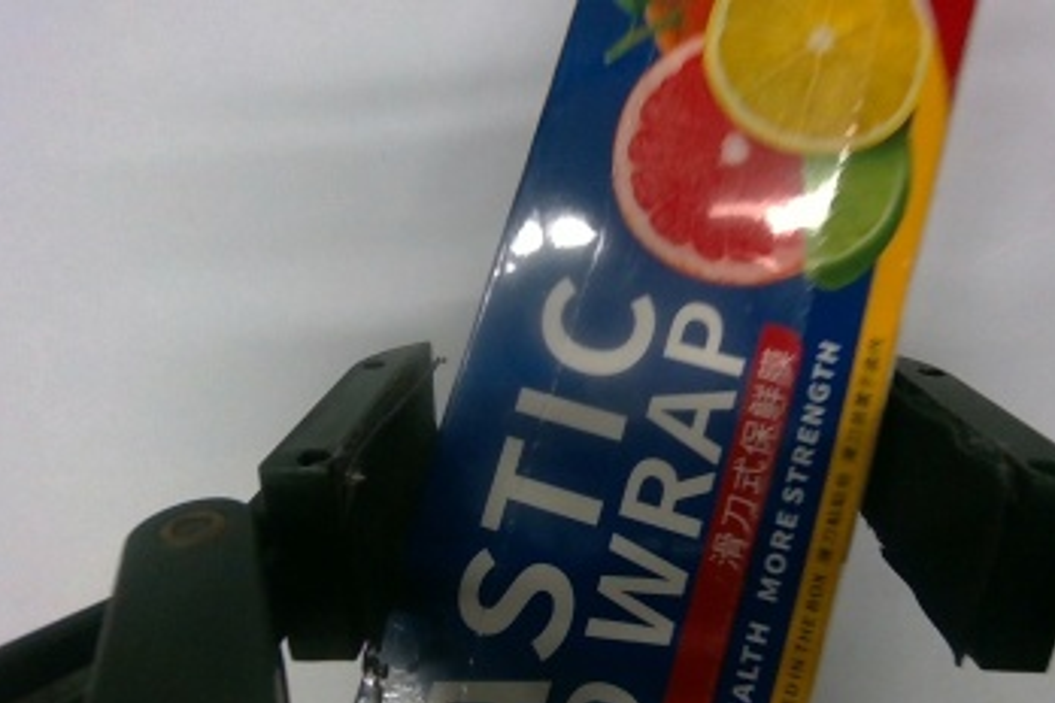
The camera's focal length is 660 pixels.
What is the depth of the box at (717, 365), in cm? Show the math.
Real size ≈ 4.5 cm
Opposite edges: (483, 307), (880, 406)
Size in the image = √((880 - 483)² + (406 - 307)²) = 409 px
Depth = focal length × real size / size in the image = 660 × 4.5 / 409 = 7.3 cm
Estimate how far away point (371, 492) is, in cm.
6.9
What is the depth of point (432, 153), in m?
0.145
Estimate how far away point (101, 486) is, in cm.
13.9
